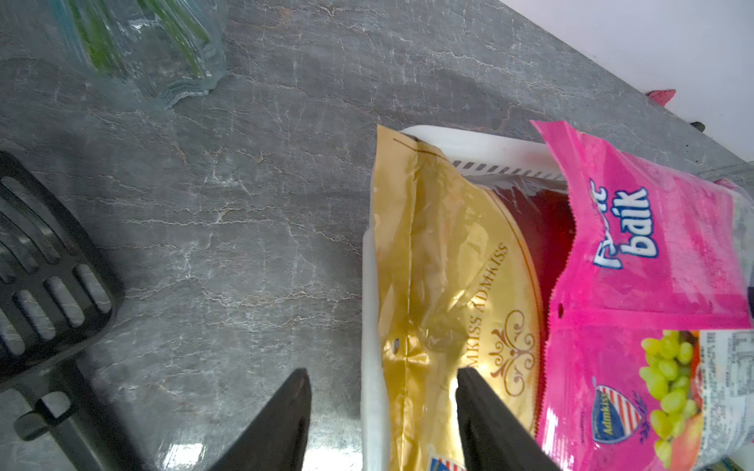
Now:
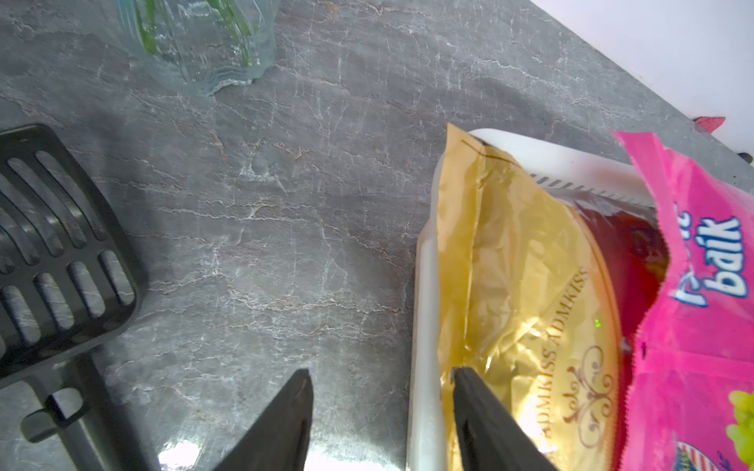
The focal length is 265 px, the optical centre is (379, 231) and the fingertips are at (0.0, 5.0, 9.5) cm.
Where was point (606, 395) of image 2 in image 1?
[528, 351]
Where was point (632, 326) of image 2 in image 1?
[548, 291]
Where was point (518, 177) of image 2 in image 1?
[444, 169]
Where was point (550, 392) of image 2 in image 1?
[477, 352]
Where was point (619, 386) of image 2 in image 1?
[539, 343]
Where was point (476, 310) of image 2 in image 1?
[416, 288]
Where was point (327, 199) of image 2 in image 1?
[291, 198]
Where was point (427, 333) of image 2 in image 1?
[370, 311]
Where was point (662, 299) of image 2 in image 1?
[576, 265]
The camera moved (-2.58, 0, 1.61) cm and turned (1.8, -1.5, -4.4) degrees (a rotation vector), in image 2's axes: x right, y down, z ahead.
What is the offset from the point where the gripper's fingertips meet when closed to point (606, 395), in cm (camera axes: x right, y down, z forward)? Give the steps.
In image 1: (528, 351)
Lens distortion: small
Corrected for the turn = (528, 351) rotated by (-1.8, 1.5, 4.4) degrees = (529, 375)
Parallax in x = 529 − 606 = -77 px
Pixels from centre = 529 − 379 = 150 px
Depth = (focal length × move right − pixels from centre × move ahead) ÷ parallax = (265 × (-2.58) − 150 × 1.61) ÷ (-77) = (-683.7 − 241.5) ÷ (-77) = -925.2 ÷ (-77) = 12.0 cm
Right of the camera ≈ 10.3 cm
Down from the camera ≈ 7.0 cm
From the fingertips = (right, down, depth) − fingertips = (10.3, 7.0, 12.0) − (0.0, 5.0, 9.5) = (10.3, 2.0, 2.5) cm
Between the fingers? no
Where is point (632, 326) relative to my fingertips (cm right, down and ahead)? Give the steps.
In image 1: (548, 291)
Lens distortion: small
Corrected for the turn = (548, 291) rotated by (-1.8, 1.5, 4.4) degrees = (554, 314)
Parallax in x = 554 − 632 = -78 px
Pixels from centre = 554 − 379 = 175 px
Depth = (focal length × move right − pixels from centre × move ahead) ÷ parallax = (265 × (-2.58) − 175 × 1.61) ÷ (-78) = (-683.7 − 281.75) ÷ (-78) = -965.45 ÷ (-78) = 12.4 cm
Right of the camera ≈ 11.9 cm
Down from the camera ≈ 4.2 cm
From the fingertips = (right, down, depth) − fingertips = (11.9, 4.2, 12.4) − (0.0, 5.0, 9.5) = (11.9, -0.8, 2.9) cm
Between the fingers? no
